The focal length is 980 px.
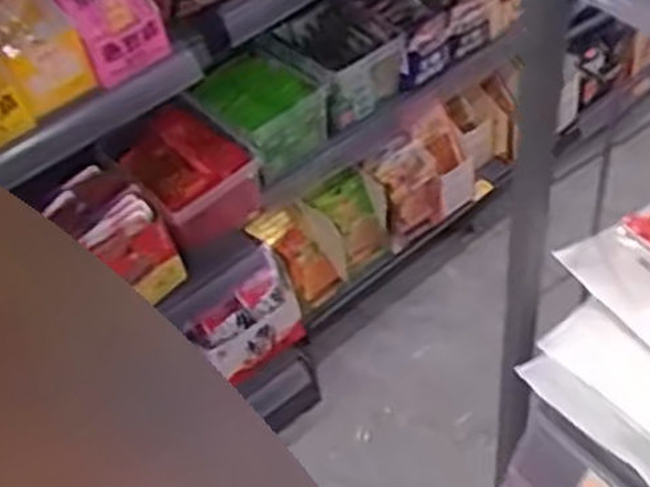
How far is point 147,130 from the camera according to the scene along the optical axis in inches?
56.53

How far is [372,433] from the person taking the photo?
1689 millimetres

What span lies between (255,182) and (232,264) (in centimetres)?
12.8

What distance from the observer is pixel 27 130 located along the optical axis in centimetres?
109.3

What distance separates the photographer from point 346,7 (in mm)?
1634

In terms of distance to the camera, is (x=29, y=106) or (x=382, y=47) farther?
(x=382, y=47)

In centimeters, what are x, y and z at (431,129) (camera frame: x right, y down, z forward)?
(19.1, -20.5, 174.2)

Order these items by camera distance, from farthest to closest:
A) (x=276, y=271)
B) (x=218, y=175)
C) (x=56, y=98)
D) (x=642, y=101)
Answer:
(x=642, y=101) > (x=276, y=271) > (x=218, y=175) > (x=56, y=98)

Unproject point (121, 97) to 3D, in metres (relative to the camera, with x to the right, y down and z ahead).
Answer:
(-0.232, -0.167, 1.124)

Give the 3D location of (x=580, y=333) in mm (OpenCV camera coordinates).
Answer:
(96, 34, 366)

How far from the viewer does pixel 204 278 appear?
4.709 ft

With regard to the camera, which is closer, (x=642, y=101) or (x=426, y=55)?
(x=426, y=55)

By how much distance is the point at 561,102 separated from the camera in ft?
6.287

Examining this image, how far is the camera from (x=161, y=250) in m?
1.395

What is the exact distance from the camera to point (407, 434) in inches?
66.01

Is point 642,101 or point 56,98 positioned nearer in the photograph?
point 56,98

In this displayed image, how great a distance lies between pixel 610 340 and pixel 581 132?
1.719m

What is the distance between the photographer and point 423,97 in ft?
5.533

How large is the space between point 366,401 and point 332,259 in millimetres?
254

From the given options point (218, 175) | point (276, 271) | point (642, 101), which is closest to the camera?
point (218, 175)

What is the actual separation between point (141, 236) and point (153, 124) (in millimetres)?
196

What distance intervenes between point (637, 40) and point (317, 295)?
84.8 cm

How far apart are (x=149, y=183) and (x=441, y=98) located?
56.4 centimetres
